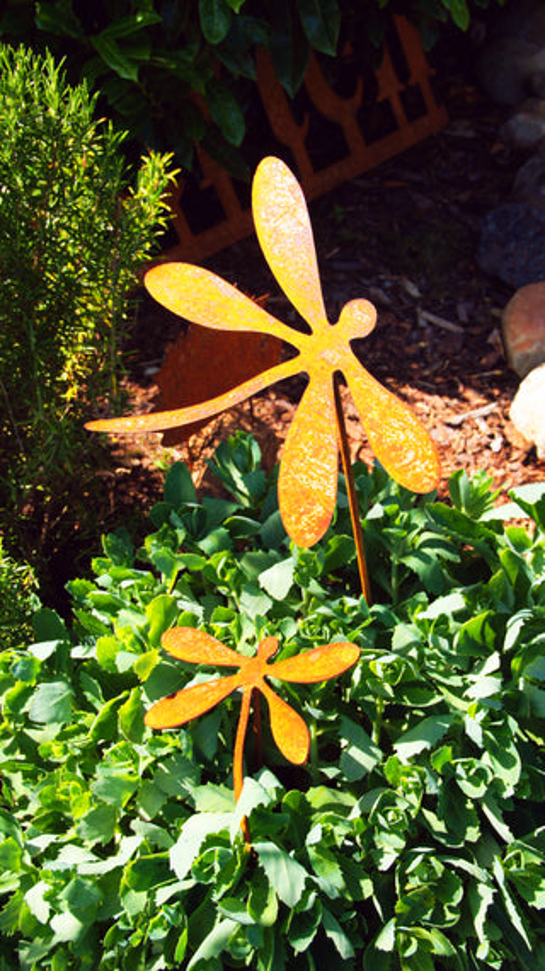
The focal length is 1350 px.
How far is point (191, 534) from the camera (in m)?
1.143
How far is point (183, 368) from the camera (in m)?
1.215
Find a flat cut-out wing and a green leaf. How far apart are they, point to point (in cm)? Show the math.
Flat cut-out wing: at (310, 465), depth ≈ 88.8 cm
Green leaf: at (281, 873), depth ≈ 89.4 cm
Difference in the image plane ≈ 27.0 cm
Depth difference = 89.4 - 88.8 = 0.6 cm
Total distance = √(difference in the image plane² + depth difference²) = √(27.0² + 0.6²) = 27.0 cm
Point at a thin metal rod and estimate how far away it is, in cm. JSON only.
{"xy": [351, 494], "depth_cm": 97.4}
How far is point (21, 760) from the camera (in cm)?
104.8
